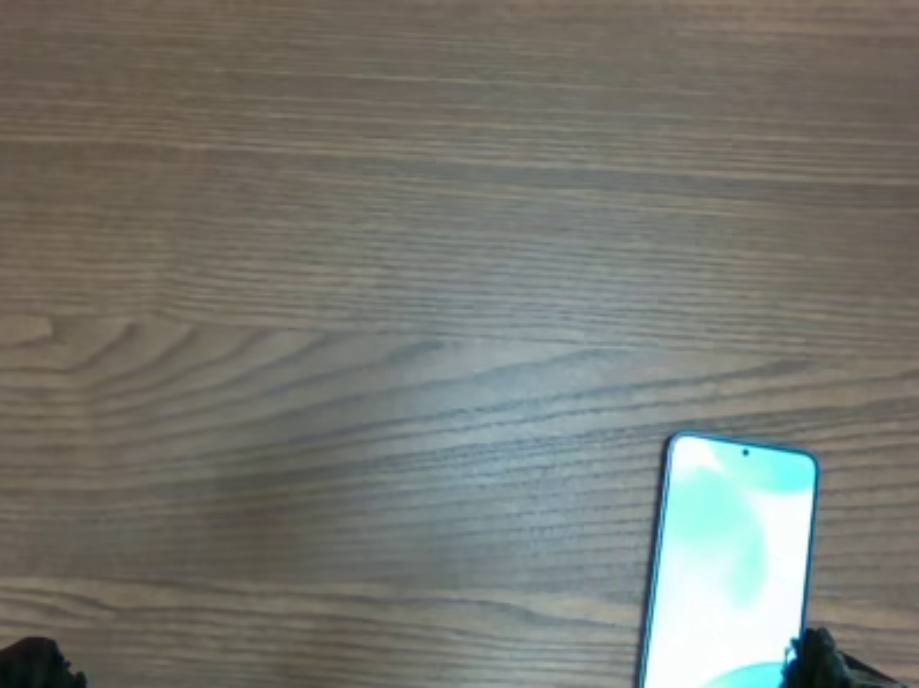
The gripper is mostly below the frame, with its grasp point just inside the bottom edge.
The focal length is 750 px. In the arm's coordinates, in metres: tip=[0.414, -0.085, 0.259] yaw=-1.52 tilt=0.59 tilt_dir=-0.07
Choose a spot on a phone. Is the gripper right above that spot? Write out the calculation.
Phone: pixel (737, 518)
Spot straight below the gripper: (390, 560)
Error right in the image ~ 0.166 m
Error up in the image ~ 0.022 m
Image right, in the arm's axes = (cos(yaw), sin(yaw)) = (cos(-1.52), sin(-1.52)) = (0.051, -0.999)
Image up, in the arm's axes = (-sin(yaw), cos(yaw)) = (0.999, 0.051)
Move = error right * image right + error up * image up = 0.166 * (0.051, -0.999) + 0.022 * (0.999, 0.051) = (0.030, -0.165) m
Target = tip + move = (0.414, -0.085) + (0.030, -0.165) = (0.444, -0.250) m
Length of the move = sqrt(0.030**2 + (-0.165)**2) = 0.168 m
Lined up (within 0.02 m)? 0.168 >= 0.02, so no
